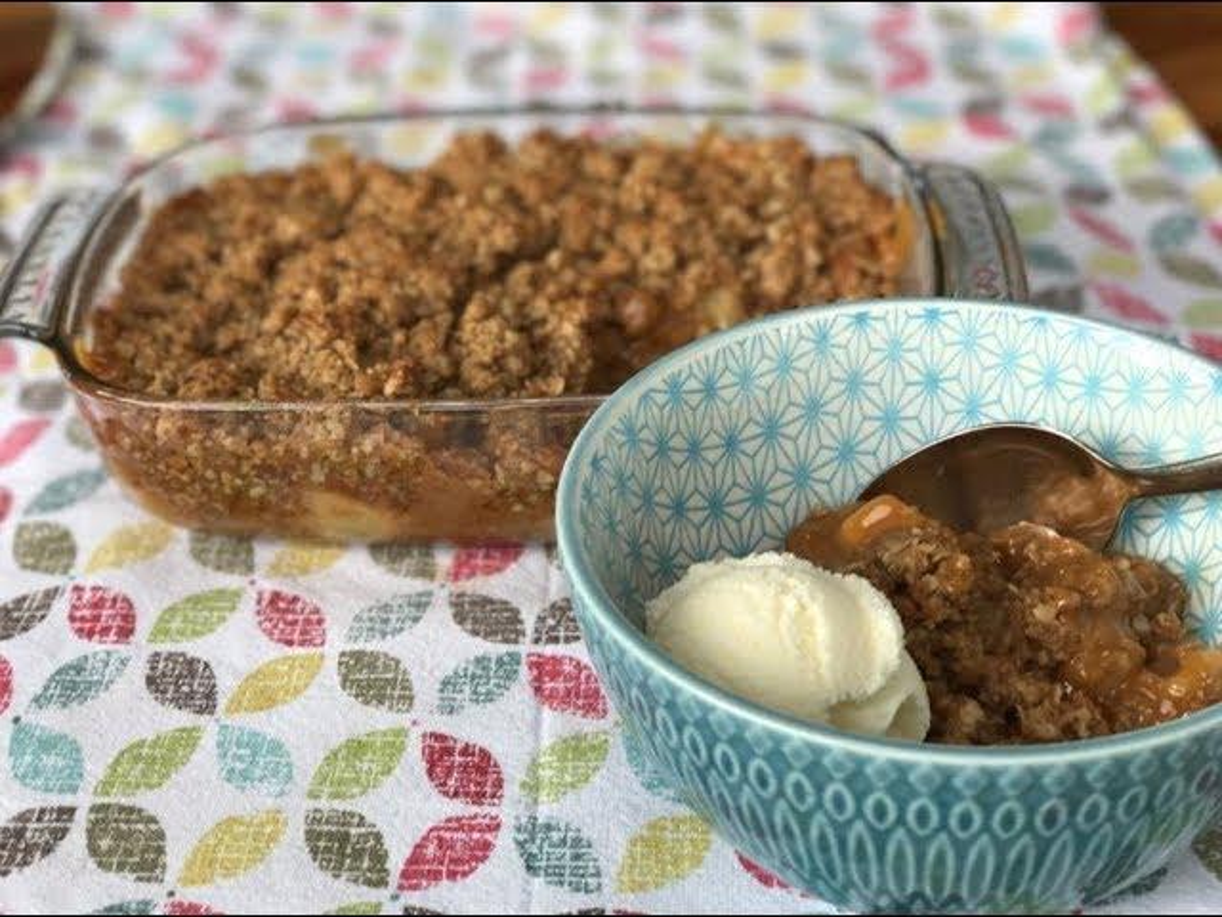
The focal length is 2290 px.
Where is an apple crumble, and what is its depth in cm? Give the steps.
Location: (445, 319)
Opposite edges: (90, 417), (892, 199)
Apparent size = √((892 - 90)² + (417 - 199)²) = 831 px
Real size ≈ 22.8 cm
Distance from the camera = focal length × real size / apparent size = 2290 × 22.8 / 831 = 62.8 cm
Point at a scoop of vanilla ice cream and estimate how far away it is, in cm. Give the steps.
Location: (795, 642)
Opposite edges: (661, 593), (927, 696)
Apparent size = √((927 - 661)² + (696 - 593)²) = 285 px
Real size ≈ 6.2 cm
Distance from the camera = focal length × real size / apparent size = 2290 × 6.2 / 285 = 49.8 cm
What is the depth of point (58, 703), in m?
0.56
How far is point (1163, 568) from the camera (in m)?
0.56
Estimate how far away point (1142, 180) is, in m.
0.78
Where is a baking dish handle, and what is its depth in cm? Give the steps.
Location: (972, 235)
Opposite edges: (938, 163), (1005, 300)
Apparent size = √((1005 - 938)² + (300 - 163)²) = 153 px
Real size ≈ 4.2 cm
Distance from the camera = focal length × real size / apparent size = 2290 × 4.2 / 153 = 62.9 cm
